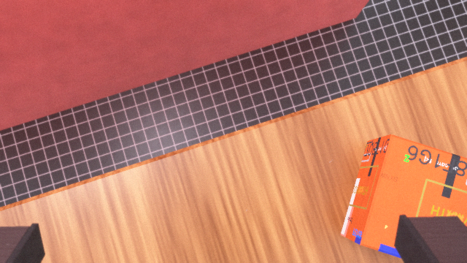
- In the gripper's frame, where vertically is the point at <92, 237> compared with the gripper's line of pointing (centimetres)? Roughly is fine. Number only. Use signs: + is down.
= 6
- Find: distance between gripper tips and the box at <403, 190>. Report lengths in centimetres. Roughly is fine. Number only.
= 10
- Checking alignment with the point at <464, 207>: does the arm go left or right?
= right
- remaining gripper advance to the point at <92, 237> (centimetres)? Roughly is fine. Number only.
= 8
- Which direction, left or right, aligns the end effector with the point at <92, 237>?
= left
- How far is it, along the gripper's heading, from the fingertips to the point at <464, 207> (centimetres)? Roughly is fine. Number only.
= 5
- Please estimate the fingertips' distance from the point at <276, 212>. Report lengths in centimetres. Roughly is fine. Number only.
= 10
